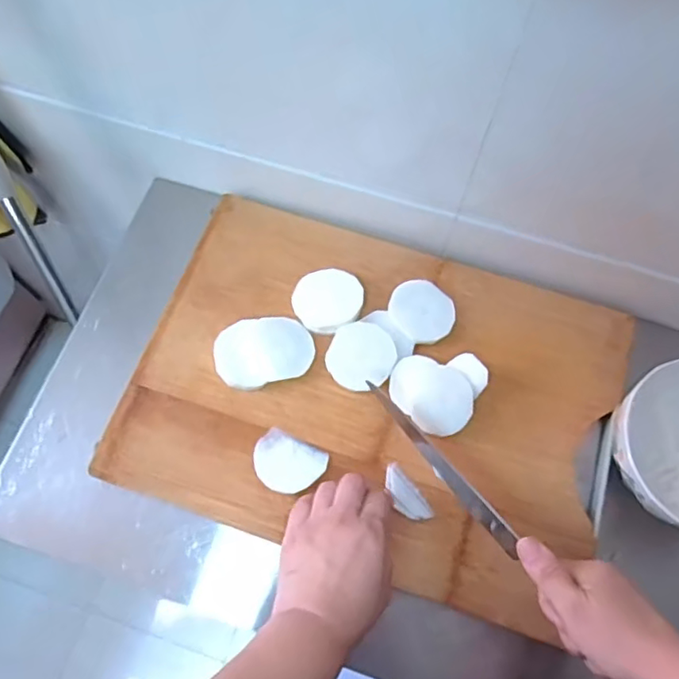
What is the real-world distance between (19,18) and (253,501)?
18.97 inches

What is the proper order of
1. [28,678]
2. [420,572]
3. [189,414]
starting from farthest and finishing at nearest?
[28,678] > [189,414] > [420,572]

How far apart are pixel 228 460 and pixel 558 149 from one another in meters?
0.546

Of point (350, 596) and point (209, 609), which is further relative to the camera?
point (209, 609)

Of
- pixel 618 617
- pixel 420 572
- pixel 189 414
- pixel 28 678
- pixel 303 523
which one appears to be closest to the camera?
pixel 618 617

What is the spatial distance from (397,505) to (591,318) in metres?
0.276

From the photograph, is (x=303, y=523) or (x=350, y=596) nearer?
(x=350, y=596)

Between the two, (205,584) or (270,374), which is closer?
(270,374)

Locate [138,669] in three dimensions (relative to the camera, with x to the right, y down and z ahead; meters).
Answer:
(-0.407, 0.669, 1.193)

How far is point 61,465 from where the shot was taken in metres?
0.553

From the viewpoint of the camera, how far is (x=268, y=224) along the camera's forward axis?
620 millimetres

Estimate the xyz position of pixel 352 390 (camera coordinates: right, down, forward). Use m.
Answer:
(0.012, 0.048, 0.554)

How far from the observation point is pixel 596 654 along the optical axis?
38.3 cm

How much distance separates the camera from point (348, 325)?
567mm

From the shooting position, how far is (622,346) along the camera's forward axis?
588mm

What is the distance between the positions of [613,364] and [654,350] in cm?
5.6

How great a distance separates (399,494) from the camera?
0.524 metres

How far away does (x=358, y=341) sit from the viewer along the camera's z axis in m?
0.562

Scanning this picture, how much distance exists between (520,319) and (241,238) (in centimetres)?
29.8

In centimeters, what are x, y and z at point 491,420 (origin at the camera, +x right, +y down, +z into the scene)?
(14.1, 7.5, 54.5)

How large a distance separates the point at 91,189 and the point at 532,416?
61.5 centimetres

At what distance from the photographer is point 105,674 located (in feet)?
3.944

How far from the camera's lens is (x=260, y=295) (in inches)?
23.75
